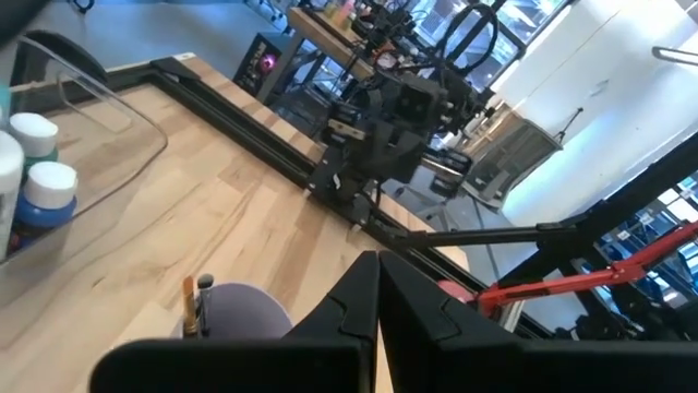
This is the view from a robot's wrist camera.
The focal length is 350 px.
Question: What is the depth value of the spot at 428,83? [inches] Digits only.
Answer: 16.4

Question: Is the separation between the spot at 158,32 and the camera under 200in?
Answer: yep

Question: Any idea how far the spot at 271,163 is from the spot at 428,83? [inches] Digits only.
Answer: 12.1

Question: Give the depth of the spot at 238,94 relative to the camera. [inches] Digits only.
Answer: 28.3

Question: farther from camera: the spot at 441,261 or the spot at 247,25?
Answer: spot at 247,25

